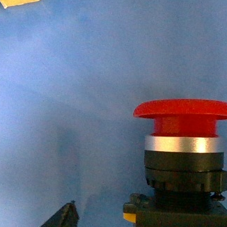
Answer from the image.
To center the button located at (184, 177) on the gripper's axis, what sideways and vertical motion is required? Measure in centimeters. 0.8 cm right / 1.5 cm up
